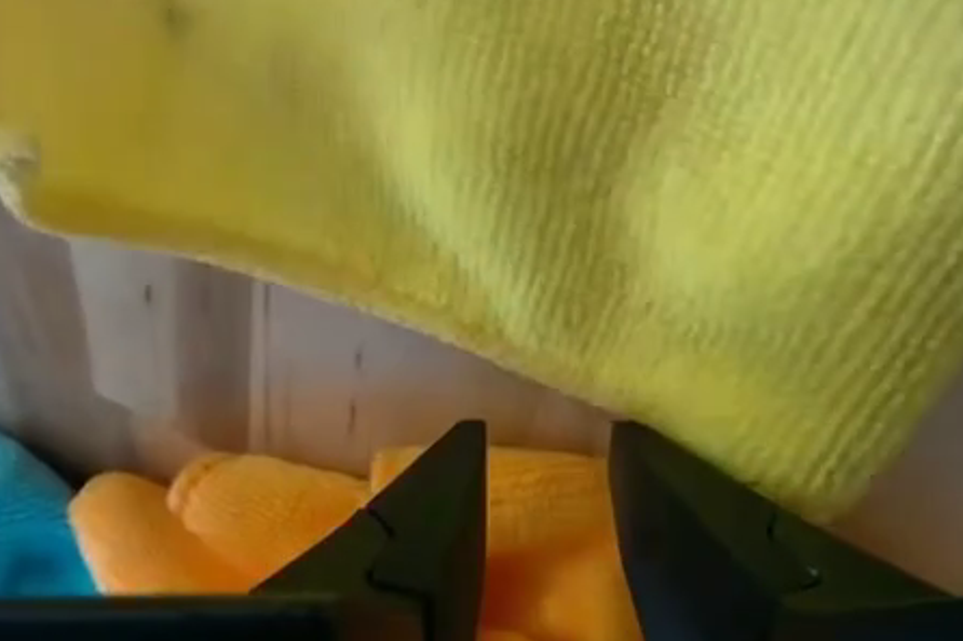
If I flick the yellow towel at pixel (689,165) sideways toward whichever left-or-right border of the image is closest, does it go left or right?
Right
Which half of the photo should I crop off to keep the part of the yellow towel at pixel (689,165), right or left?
Left
